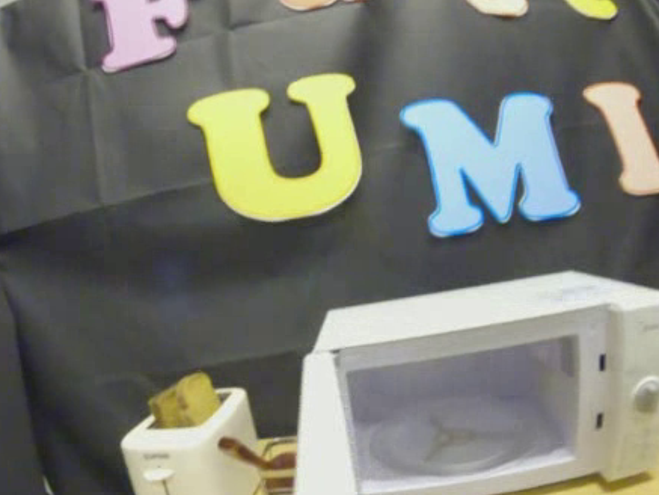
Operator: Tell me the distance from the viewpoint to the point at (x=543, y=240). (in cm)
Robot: 100.9 cm
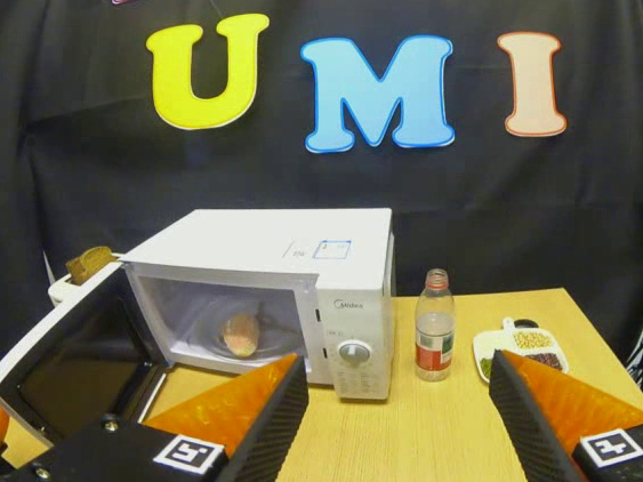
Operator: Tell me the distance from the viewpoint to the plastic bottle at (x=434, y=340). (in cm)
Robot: 51.6 cm
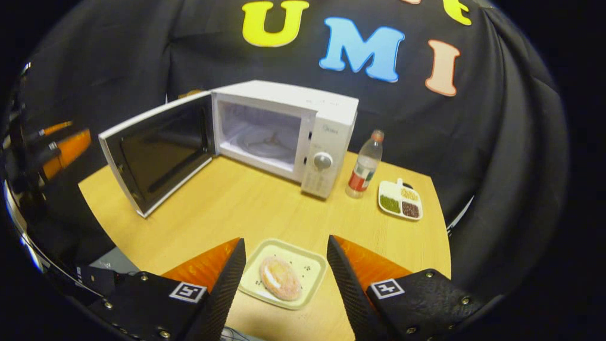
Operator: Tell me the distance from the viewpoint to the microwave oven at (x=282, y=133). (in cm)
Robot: 60.0 cm
